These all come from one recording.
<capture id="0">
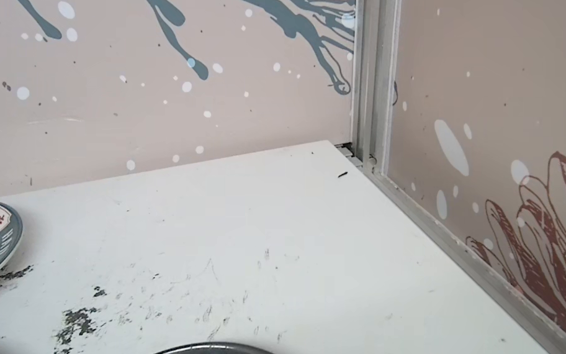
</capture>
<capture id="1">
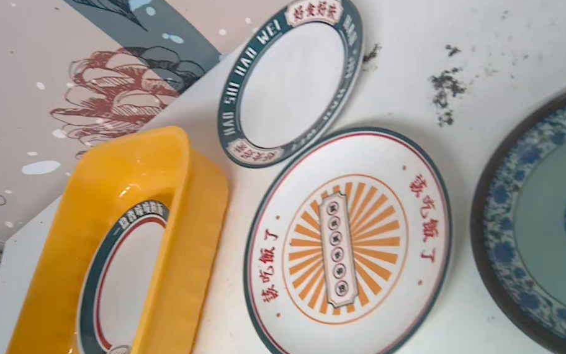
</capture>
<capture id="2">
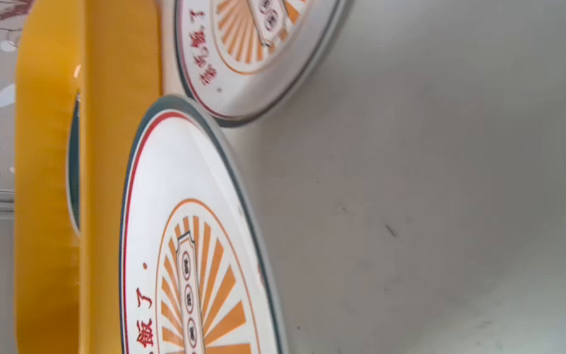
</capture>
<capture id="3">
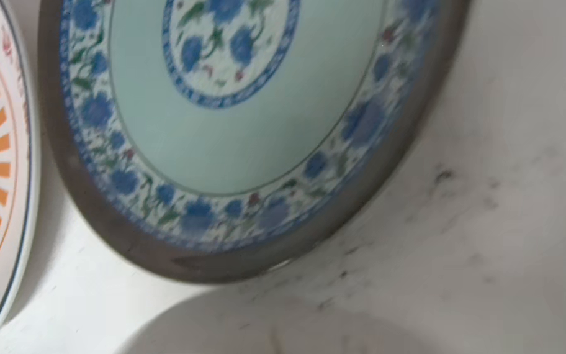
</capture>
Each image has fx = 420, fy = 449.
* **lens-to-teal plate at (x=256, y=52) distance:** 13.5 cm.
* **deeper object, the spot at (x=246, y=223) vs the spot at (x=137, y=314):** The spot at (x=137, y=314).
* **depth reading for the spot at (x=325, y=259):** 11.9 cm.
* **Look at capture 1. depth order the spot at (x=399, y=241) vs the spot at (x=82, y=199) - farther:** The spot at (x=82, y=199).
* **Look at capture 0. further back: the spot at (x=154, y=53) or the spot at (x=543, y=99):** The spot at (x=154, y=53).
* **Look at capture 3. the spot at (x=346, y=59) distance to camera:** 11.9 cm.
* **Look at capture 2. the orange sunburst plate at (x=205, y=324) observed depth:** 15.5 cm.
